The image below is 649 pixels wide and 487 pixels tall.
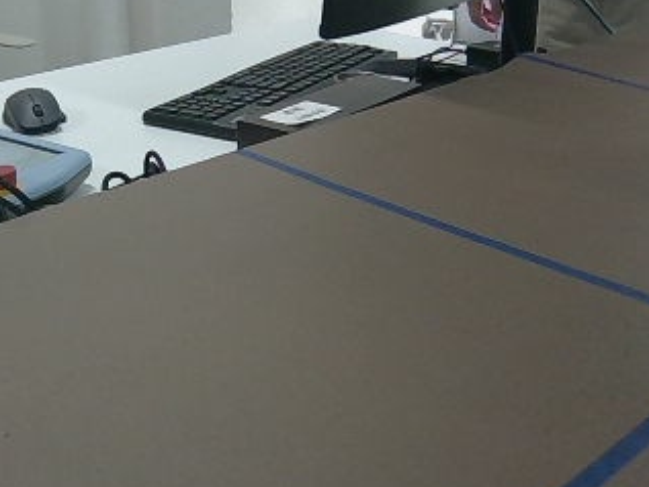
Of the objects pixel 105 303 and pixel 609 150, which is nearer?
pixel 105 303

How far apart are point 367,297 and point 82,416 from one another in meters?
0.18

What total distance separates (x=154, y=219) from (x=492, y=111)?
0.37 meters

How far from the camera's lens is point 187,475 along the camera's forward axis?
1.283ft

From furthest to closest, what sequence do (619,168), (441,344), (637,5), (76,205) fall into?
(637,5), (619,168), (76,205), (441,344)

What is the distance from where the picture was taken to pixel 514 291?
1.808 feet

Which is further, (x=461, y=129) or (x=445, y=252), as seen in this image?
(x=461, y=129)

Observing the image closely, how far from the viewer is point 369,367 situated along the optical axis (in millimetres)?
473

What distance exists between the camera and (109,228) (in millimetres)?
616

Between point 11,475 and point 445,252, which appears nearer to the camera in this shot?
point 11,475

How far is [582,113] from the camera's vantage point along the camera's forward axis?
0.87 metres

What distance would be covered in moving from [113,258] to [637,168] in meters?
0.40

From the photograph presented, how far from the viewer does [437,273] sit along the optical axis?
57.0cm

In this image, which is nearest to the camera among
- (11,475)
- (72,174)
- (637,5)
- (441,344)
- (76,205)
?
(11,475)

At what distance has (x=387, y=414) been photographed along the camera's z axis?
0.44 metres

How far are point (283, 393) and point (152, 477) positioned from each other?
8.3 cm

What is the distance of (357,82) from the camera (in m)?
1.06

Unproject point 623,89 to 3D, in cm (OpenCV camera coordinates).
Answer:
(28.3, -14.8, 94.4)

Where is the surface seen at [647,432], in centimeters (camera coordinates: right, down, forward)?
(13.9, 8.2, 43.4)

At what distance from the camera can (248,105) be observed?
112.1 cm

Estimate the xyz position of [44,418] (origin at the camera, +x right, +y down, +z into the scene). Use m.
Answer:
(-0.127, 0.080, 0.422)

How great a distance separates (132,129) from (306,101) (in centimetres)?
22.2

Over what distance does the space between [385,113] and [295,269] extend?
325mm
